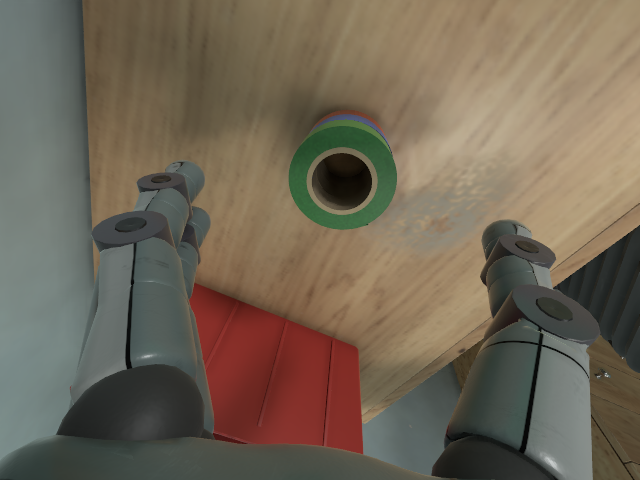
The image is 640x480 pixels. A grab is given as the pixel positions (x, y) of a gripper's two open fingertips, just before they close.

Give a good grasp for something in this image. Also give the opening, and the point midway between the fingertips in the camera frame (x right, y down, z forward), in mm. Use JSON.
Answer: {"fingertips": [[282, 159], [406, 173]], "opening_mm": 83, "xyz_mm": [16, -49, 181]}

